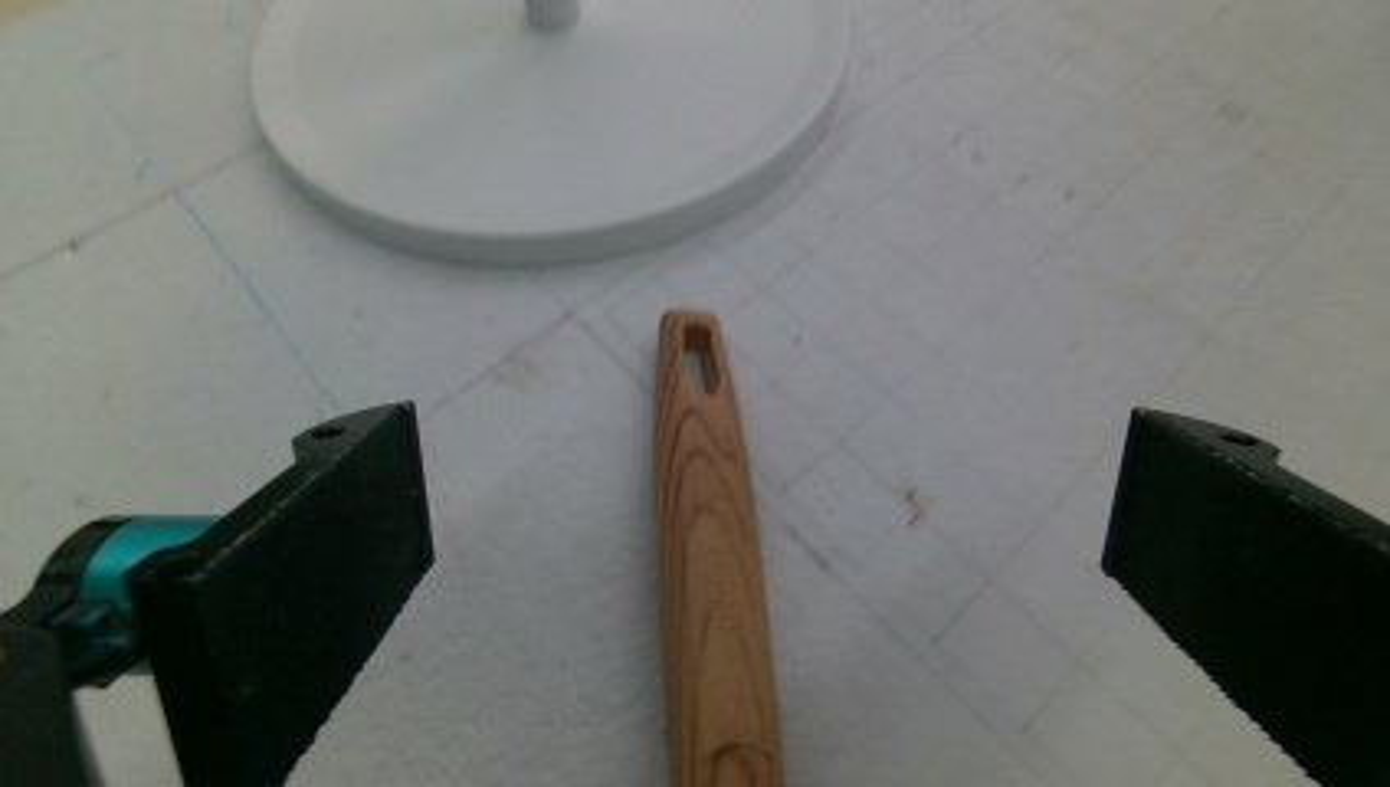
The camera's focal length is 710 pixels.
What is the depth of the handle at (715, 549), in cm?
15.3
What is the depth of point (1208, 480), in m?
0.073
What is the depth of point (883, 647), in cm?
15.6
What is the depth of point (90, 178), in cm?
22.9
